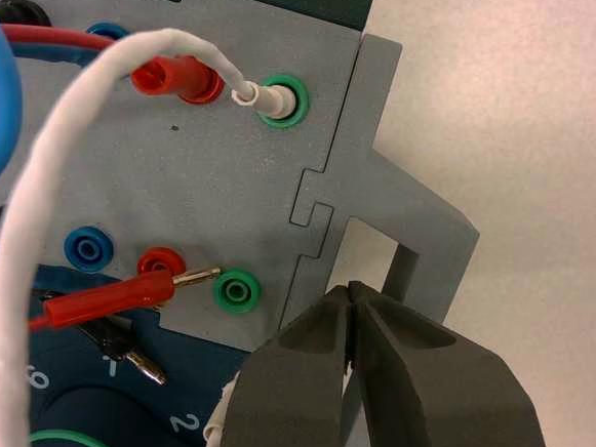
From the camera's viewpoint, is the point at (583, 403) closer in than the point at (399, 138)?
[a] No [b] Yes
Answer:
a
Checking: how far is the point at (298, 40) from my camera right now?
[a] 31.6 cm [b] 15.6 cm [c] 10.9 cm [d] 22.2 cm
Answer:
c
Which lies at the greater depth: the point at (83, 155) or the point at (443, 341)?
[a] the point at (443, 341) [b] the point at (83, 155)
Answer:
b
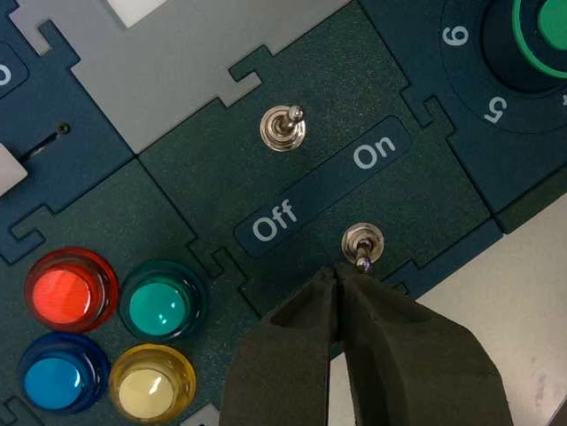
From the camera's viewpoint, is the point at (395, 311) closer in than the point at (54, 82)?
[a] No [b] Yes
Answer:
b
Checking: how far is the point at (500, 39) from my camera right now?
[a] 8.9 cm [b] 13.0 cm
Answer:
b
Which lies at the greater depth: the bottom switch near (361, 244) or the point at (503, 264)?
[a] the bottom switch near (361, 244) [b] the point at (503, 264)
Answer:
b
